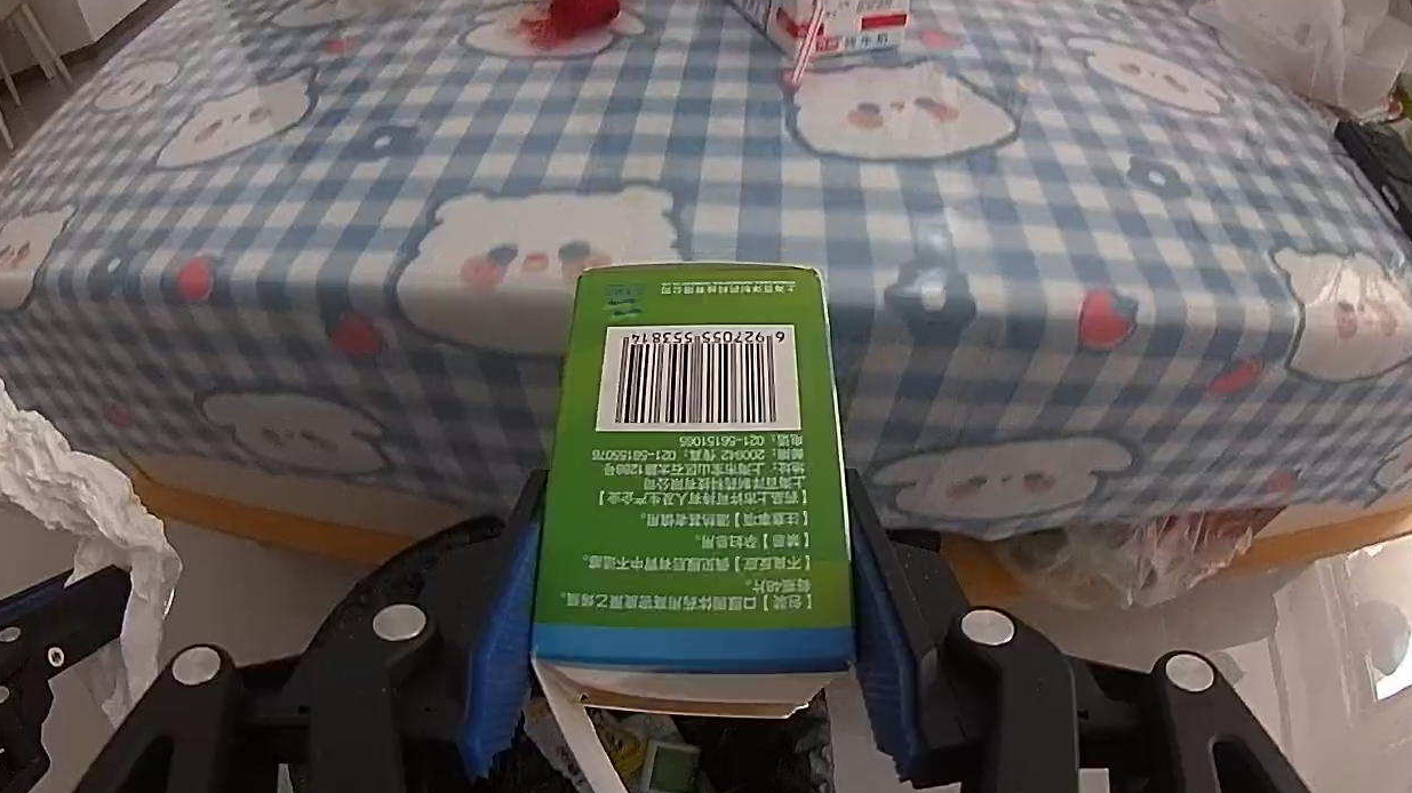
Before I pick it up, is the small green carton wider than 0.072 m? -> no
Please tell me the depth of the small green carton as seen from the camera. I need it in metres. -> 0.104
